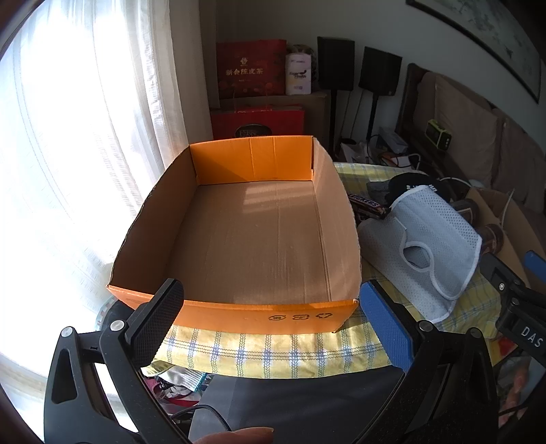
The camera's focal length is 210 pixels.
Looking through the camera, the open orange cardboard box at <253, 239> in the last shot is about 0.310 m away.
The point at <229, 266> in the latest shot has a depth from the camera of 0.278 m.
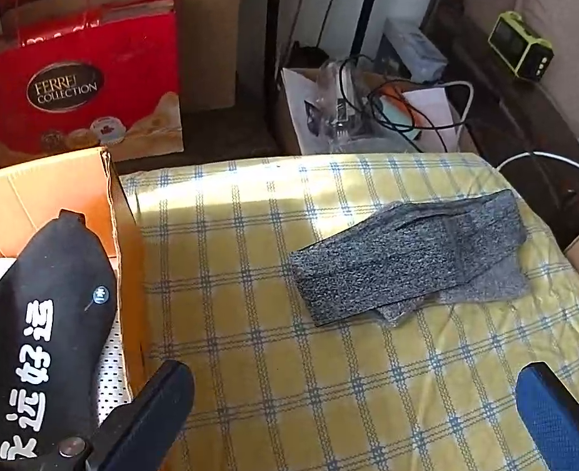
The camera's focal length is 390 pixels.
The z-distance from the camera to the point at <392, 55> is 0.879 m.
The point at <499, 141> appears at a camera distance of 0.584 m.
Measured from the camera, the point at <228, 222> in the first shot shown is 0.337 m away.
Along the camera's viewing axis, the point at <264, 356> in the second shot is 0.236 m out.
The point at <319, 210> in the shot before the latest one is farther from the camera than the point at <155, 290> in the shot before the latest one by 0.090 m.
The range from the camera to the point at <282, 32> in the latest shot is 0.860 m.
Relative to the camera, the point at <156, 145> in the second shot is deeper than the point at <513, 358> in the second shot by 0.315 m.
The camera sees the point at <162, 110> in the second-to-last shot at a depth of 0.296 m.
